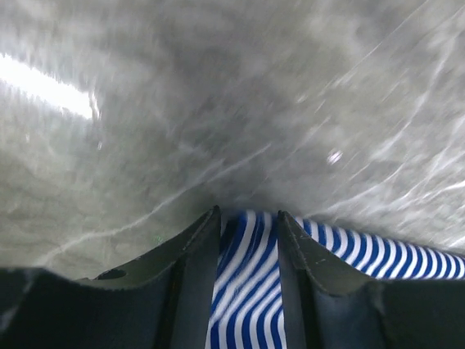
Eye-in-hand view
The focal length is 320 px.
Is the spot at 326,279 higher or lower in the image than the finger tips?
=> Lower
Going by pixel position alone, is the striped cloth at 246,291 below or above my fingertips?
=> Below
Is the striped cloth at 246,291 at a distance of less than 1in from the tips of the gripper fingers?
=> Nope
